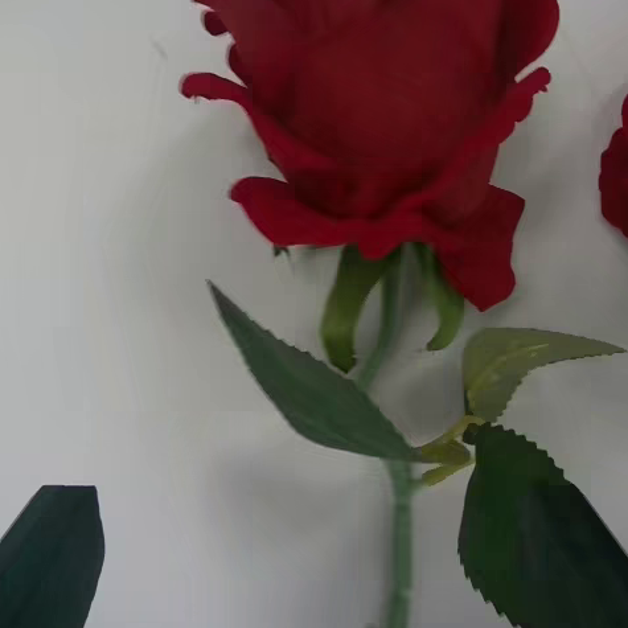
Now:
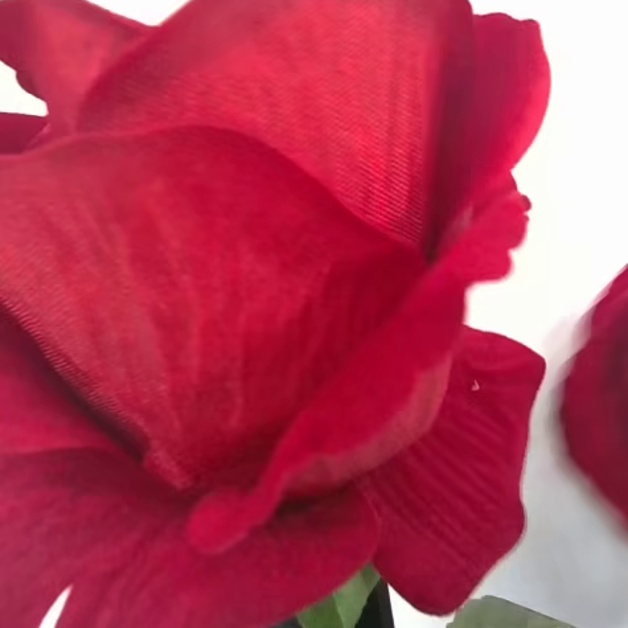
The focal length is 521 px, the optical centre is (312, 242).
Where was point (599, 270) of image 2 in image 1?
out of view
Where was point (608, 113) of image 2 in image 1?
out of view
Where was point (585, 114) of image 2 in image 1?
out of view
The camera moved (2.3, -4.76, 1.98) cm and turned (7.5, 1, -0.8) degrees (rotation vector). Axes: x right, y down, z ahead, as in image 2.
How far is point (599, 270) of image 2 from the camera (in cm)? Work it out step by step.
Same point in image 1: out of view, so can't triangulate
Depth by eye: about 15.7 cm
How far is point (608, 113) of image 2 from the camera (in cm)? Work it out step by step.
Same point in image 1: out of view, so can't triangulate
Depth by eye: about 16.5 cm
